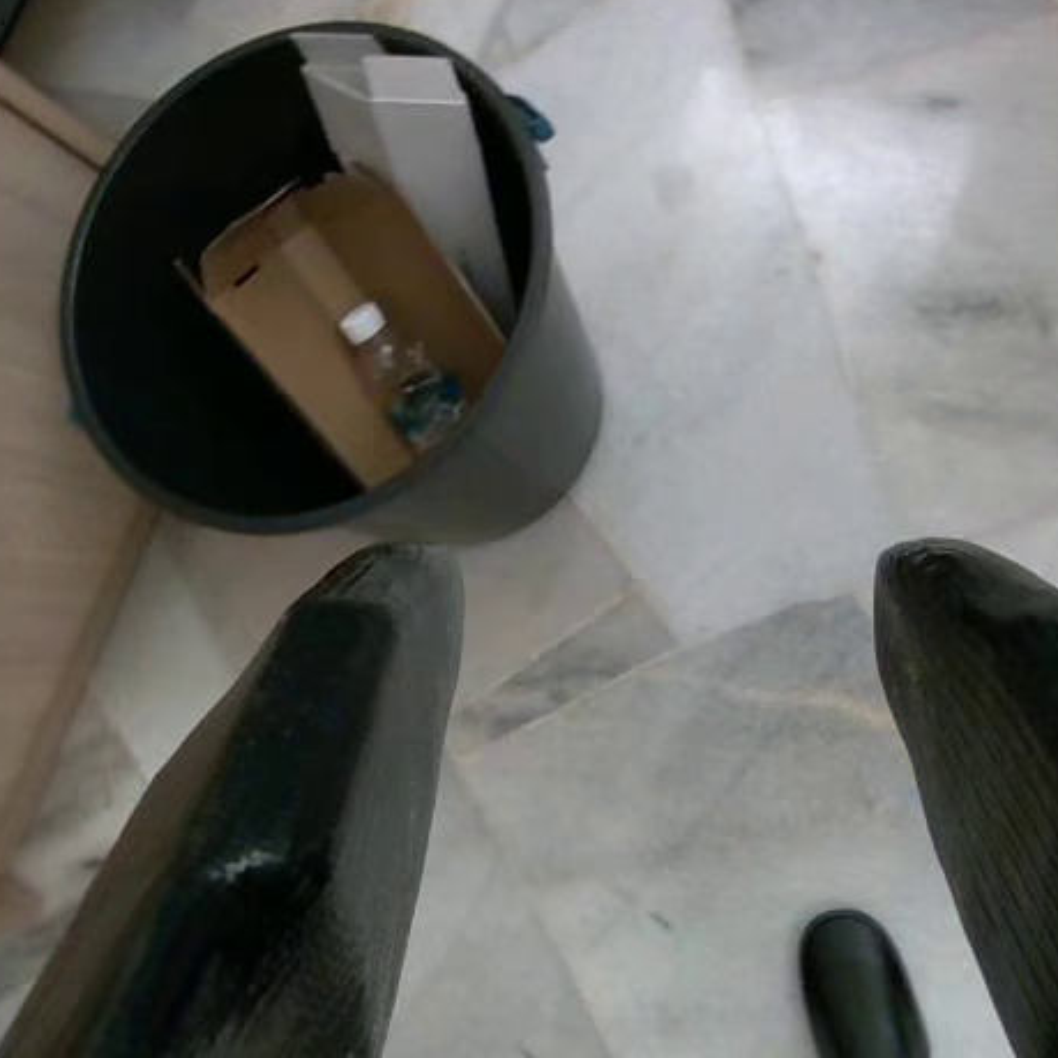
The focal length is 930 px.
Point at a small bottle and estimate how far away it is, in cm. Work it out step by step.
Location: (422, 402)
Opposite edges: (373, 397), (423, 347)
Size in the image = √((423 - 373)² + (397 - 347)²) = 71 px
Real size ≈ 5.3 cm
Distance = focal length × real size / size in the image = 930 × 5.3 / 71 = 69.4 cm
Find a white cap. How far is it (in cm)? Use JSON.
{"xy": [360, 321], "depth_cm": 67.0}
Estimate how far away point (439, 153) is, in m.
0.548
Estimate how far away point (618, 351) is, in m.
0.762
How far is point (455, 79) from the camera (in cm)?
51.0
